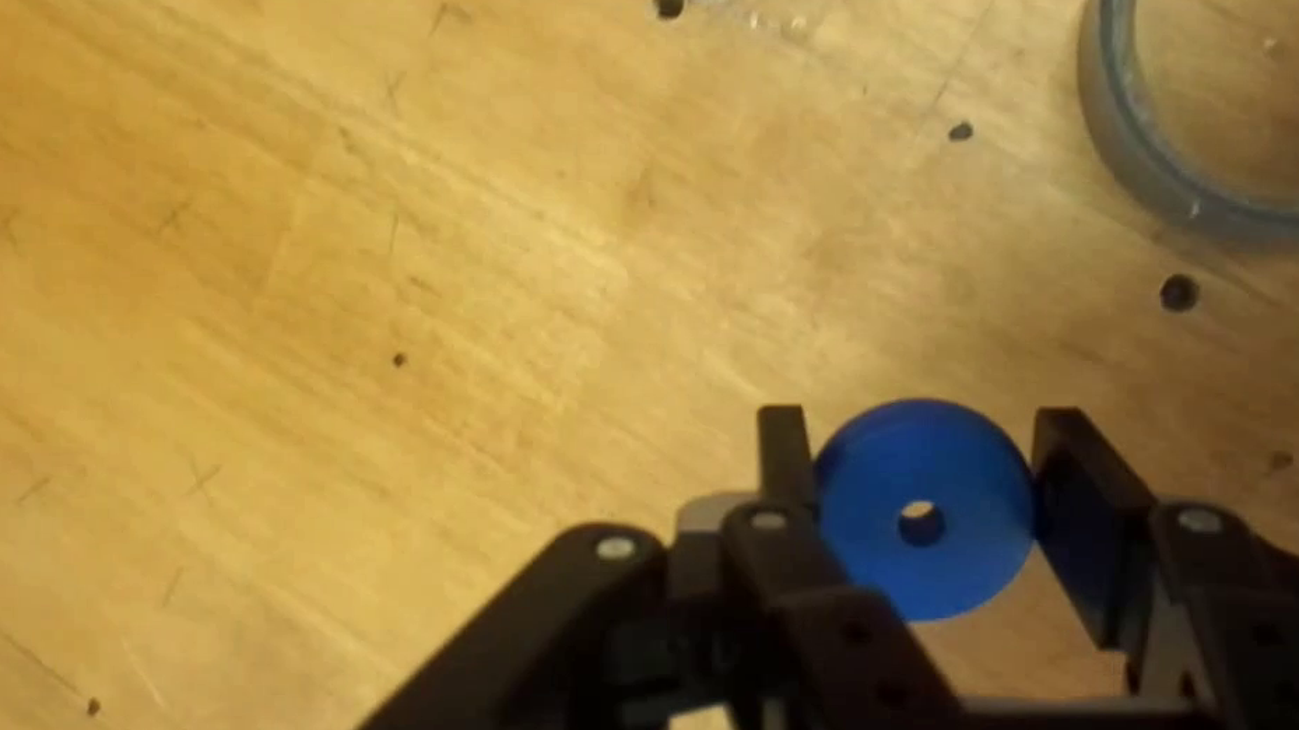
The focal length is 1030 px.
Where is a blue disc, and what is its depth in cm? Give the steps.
Location: (926, 478)
Edge pixels: (866, 411), (991, 598)
Size in the image = √((991 - 866)² + (598 - 411)²) = 225 px
Physical size ≈ 3.6 cm
Depth = focal length · physical size / size in the image = 1030 · 3.6 / 225 = 16.5 cm
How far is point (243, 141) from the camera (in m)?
0.324
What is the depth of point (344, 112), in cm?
31.5
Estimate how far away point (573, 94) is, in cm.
29.7
